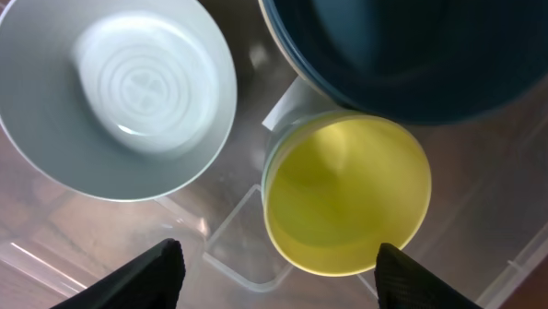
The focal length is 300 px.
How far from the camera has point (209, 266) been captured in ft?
0.831

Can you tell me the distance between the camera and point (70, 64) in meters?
0.185

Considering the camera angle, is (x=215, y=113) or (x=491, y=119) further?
(x=491, y=119)

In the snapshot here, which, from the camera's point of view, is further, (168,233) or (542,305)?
(542,305)

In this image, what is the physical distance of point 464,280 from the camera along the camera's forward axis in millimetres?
284

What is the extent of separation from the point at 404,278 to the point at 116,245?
233 mm

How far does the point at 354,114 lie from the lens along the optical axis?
5.63 inches

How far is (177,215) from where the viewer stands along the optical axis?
9.55 inches

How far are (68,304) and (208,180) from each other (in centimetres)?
17.8

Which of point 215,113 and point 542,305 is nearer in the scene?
point 215,113

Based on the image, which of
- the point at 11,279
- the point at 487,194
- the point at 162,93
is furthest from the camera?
the point at 487,194

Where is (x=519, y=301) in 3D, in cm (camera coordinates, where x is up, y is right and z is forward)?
(-14.7, 24.7, 29.5)

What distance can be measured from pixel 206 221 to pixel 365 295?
0.162 m

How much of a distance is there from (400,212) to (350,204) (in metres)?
0.039

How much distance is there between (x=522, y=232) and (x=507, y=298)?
69mm

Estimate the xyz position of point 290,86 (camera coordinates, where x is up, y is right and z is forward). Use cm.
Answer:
(5.3, 1.3, 23.2)

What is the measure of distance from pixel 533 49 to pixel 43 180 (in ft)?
1.117

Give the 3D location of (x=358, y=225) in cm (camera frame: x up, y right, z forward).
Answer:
(-4.3, 5.1, 17.9)

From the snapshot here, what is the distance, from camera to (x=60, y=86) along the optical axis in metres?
0.181

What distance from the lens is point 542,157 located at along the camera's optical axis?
271mm

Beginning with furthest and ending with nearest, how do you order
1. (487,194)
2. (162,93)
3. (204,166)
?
1. (487,194)
2. (162,93)
3. (204,166)

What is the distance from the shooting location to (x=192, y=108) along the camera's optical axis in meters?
0.206

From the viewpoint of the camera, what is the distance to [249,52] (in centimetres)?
22.5
